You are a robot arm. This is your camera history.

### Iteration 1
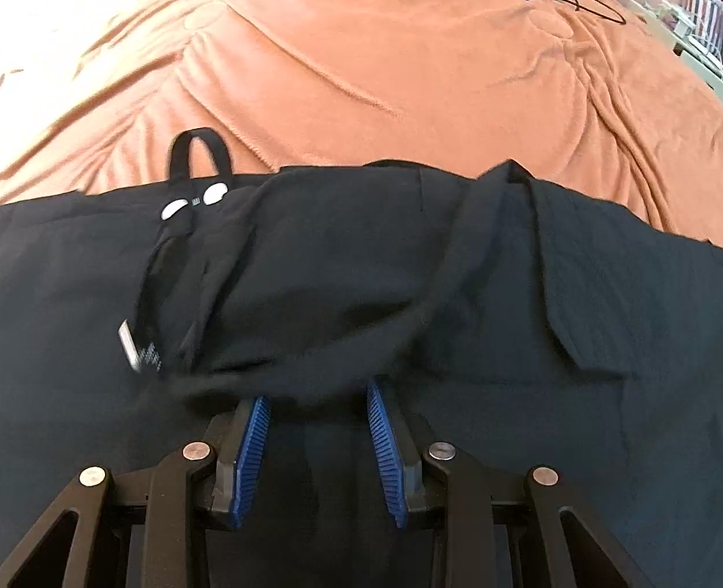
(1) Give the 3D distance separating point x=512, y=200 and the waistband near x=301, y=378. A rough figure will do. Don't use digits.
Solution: eleven centimetres
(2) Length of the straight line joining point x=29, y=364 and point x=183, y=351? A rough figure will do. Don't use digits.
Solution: nine centimetres

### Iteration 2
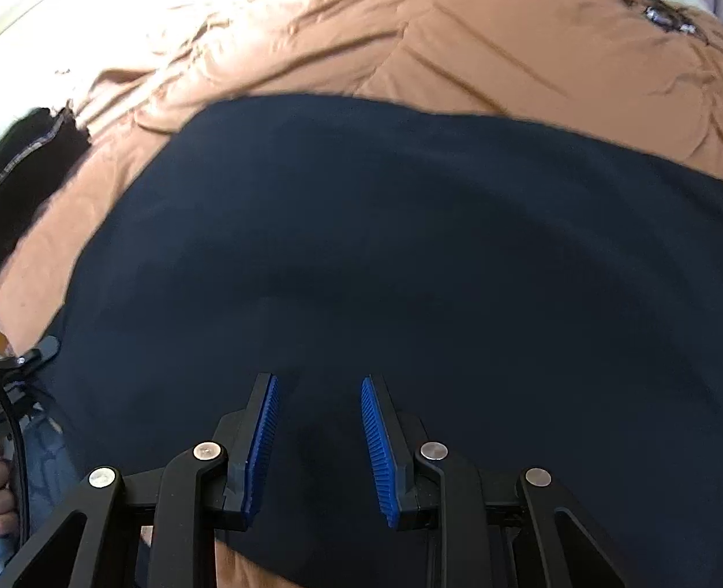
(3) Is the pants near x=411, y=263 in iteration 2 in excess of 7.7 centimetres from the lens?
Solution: yep
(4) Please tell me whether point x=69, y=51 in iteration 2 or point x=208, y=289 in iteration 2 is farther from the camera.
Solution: point x=69, y=51 in iteration 2

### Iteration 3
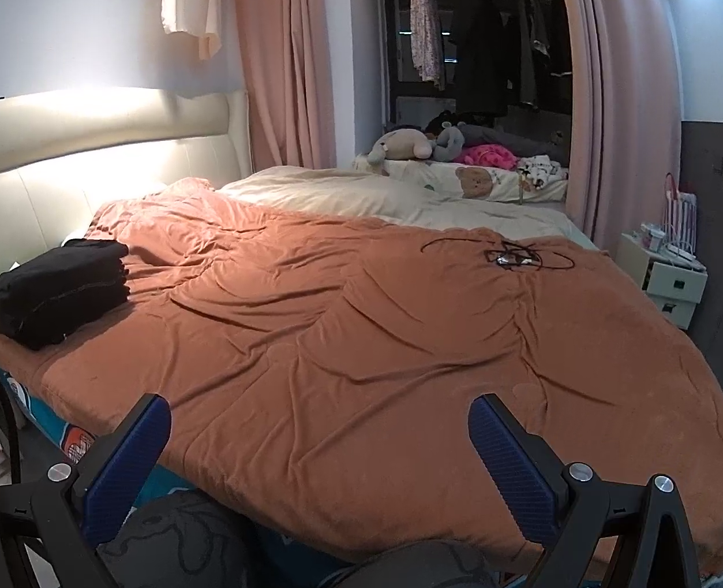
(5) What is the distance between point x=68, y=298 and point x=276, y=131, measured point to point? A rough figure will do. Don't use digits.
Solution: one hundred forty-seven centimetres
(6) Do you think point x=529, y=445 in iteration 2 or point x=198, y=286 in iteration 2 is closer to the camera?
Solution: point x=529, y=445 in iteration 2
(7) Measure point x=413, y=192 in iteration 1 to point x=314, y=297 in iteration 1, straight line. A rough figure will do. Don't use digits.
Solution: six centimetres
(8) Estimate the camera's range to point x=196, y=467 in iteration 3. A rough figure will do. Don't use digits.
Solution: twenty-eight centimetres
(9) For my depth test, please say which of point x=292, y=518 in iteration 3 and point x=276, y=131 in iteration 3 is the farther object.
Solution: point x=276, y=131 in iteration 3
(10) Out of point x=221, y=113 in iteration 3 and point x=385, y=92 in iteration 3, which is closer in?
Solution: point x=221, y=113 in iteration 3
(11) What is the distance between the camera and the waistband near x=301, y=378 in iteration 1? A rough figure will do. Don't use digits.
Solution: twelve centimetres
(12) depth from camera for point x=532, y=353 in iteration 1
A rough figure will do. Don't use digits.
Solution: thirteen centimetres
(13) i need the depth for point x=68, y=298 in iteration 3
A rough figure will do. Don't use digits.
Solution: forty-three centimetres
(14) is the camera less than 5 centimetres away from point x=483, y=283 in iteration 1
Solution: nope
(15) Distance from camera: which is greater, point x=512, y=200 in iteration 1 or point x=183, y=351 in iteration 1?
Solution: point x=512, y=200 in iteration 1
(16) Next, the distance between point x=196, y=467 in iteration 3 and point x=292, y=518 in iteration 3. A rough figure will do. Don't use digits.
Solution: ten centimetres
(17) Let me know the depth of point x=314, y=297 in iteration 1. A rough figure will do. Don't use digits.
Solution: thirteen centimetres
